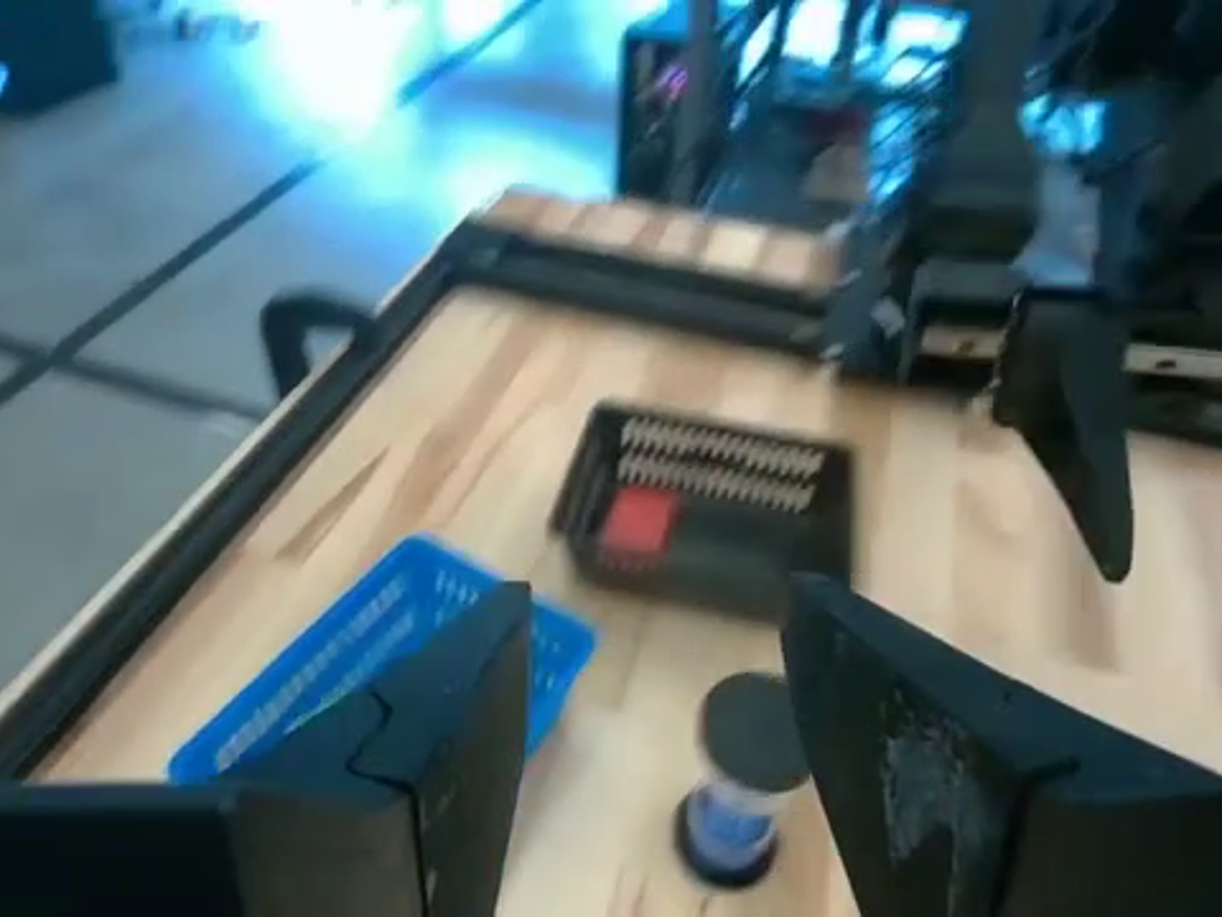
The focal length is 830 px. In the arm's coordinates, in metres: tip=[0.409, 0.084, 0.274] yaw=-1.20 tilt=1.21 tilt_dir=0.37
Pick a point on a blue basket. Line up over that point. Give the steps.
Blue basket: pixel (423, 582)
Spot straight below the gripper: below the picture
Gap right in the picture ≈ -0.094 m
Gap up in the picture ≈ 0.208 m
Picture right, in the arm's axes = (cos(yaw), sin(yaw)) = (cos(-1.20), sin(-1.20)) = (0.362, -0.932)
Picture up, in the arm's axes = (-sin(yaw), cos(yaw)) = (0.932, 0.362)
Move = gap right × picture right + gap up × picture up = -0.094 × (0.362, -0.932) + 0.208 × (0.932, 0.362) = (0.160, 0.163) m
Goal = tip + move = (0.409, 0.084) + (0.160, 0.163) = (0.569, 0.247) m
Distance to move = √(0.160² + 0.163²) = 0.228 m
Already lined up (within 0.02 m)? 0.228 ≥ 0.02, so no
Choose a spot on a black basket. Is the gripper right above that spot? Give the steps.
Black basket: pixel (747, 485)
Spot straight below the gripper: below the picture
Gap right in the picture ≈ 0.084 m
Gap up in the picture ≈ 0.301 m
Picture right, in the arm's axes = (cos(yaw), sin(yaw)) = (cos(-1.20), sin(-1.20)) = (0.362, -0.932)
Picture up, in the arm's axes = (-sin(yaw), cos(yaw)) = (0.932, 0.362)
Move = gap right × picture right + gap up × picture up = 0.084 × (0.362, -0.932) + 0.301 × (0.932, 0.362) = (0.311, 0.031) m
Goal = tip + move = (0.409, 0.084) + (0.311, 0.031) = (0.720, 0.115) m
Distance to move = √(0.311² + 0.031²) = 0.313 m
Lined up (within 0.02 m)? 0.313 ≥ 0.02, so no
